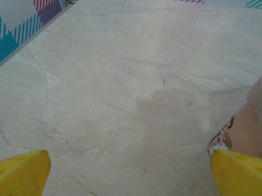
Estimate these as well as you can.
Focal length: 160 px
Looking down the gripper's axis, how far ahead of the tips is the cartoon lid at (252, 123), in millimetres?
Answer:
It's 9 mm.
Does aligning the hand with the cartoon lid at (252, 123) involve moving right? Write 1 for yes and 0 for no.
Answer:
1
